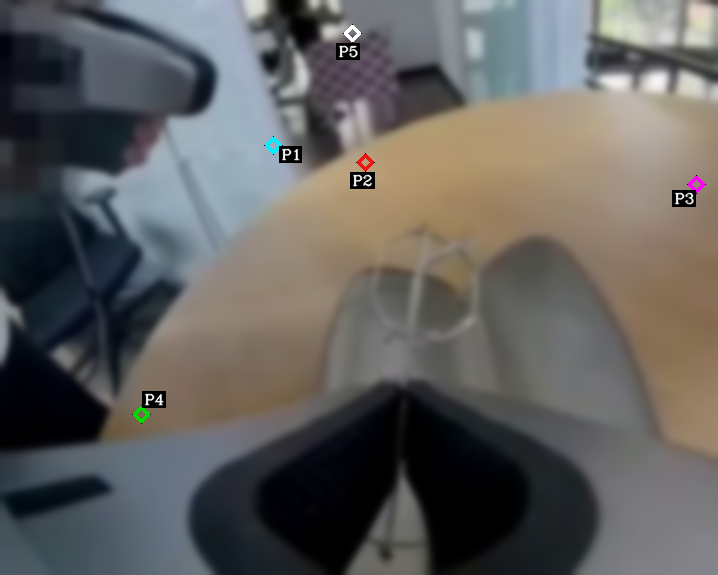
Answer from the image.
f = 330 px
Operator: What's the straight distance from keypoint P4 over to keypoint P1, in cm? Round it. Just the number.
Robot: 97
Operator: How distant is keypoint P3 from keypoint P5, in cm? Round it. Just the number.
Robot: 246
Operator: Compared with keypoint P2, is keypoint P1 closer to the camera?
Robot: nope
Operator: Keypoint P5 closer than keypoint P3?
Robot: nope
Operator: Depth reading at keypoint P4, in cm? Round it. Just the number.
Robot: 23
